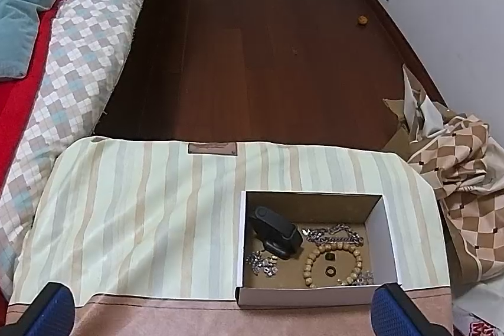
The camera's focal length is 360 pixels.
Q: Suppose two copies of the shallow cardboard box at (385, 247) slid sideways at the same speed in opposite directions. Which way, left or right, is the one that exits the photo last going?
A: left
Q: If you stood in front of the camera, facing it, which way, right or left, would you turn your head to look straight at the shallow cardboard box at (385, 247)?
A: left
